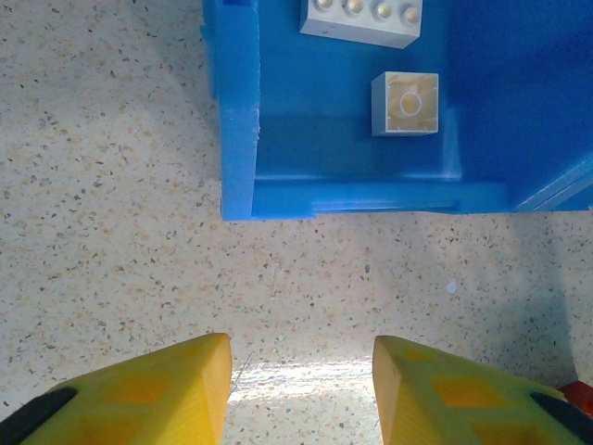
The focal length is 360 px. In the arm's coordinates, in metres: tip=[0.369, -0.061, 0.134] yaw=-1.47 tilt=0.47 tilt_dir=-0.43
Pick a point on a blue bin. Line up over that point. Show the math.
Blue bin: at (511, 147)
Spot straight below the gripper: (251, 266)
Error right in the image ≈ 0.121 m
Error up in the image ≈ 0.064 m
Image right, in the arm's axes = (cos(yaw), sin(yaw)) = (cos(-1.47), sin(-1.47)) = (0.101, -0.995)
Image up, in the arm's axes = (-sin(yaw), cos(yaw)) = (0.995, 0.101)
Move = error right * image right + error up * image up = 0.121 * (0.101, -0.995) + 0.064 * (0.995, 0.101) = (0.076, -0.114) m
Target = tip + move = (0.369, -0.061) + (0.076, -0.114) = (0.445, -0.175) m
Distance to move = sqrt(0.076^2 + (-0.114)^2) = 0.137 m
Lined up already (within 0.02 m)? 0.137 >= 0.02, so no
